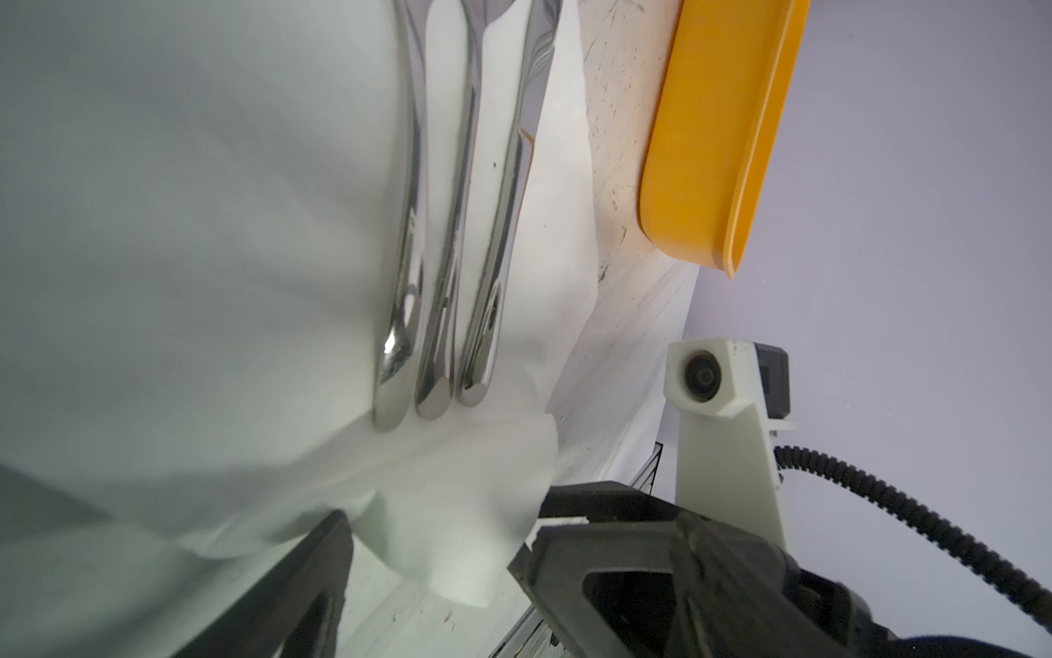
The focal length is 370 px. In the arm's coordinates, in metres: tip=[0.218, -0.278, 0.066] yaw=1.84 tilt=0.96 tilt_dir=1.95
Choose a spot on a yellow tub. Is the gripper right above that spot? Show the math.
Yellow tub: at (736, 46)
Where the gripper would land: (407, 470)
Gap right in the picture ≈ 0.235 m
Gap up in the picture ≈ 0.145 m
Picture right, in the arm's axes = (cos(yaw), sin(yaw)) = (cos(1.84), sin(1.84)) = (-0.266, 0.964)
Picture up, in the arm's axes = (-sin(yaw), cos(yaw)) = (-0.964, -0.266)
Move = gap right × picture right + gap up × picture up = 0.235 × (-0.266, 0.964) + 0.145 × (-0.964, -0.266) = (-0.202, 0.188) m
New position = tip + move = (0.218, -0.278) + (-0.202, 0.188) = (0.016, -0.090) m
Distance to move = √((-0.202)² + 0.188²) = 0.276 m
Lined up (within 0.02 m)? 0.276 ≥ 0.02, so no
